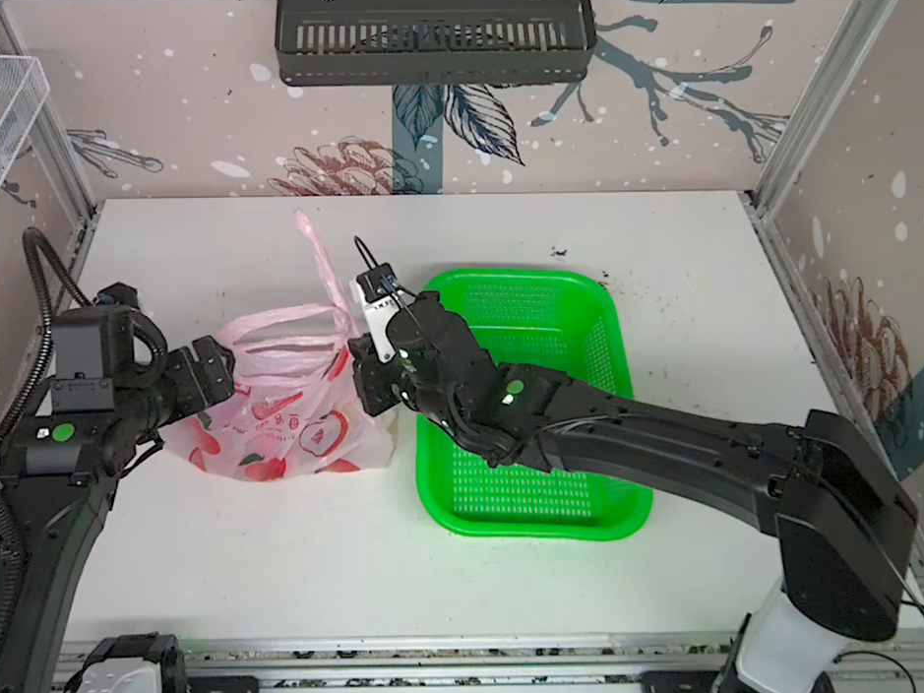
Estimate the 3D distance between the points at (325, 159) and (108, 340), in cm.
70.4
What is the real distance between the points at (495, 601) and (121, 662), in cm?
41.2
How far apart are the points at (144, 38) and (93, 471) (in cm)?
73.8
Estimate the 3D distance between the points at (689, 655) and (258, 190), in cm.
93.6
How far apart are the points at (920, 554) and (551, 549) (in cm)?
48.0
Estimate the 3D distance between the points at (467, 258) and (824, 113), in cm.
60.2
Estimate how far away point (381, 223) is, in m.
1.28
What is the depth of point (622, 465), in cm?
54.9
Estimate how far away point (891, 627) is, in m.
0.45
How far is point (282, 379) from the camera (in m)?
0.82
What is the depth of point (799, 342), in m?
1.06
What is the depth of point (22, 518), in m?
0.48
